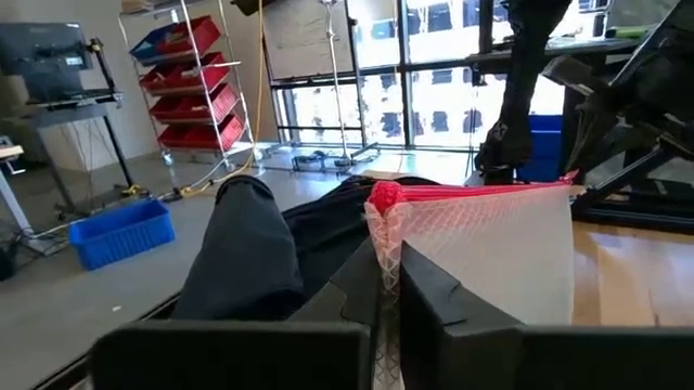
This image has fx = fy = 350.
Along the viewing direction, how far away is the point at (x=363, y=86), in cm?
321.1 centimetres
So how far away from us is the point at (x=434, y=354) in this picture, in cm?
6.3 centimetres
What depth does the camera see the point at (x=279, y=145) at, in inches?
153.6 inches
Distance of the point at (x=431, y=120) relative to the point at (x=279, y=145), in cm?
169.6 centimetres
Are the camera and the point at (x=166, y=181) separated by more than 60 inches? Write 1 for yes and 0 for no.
1
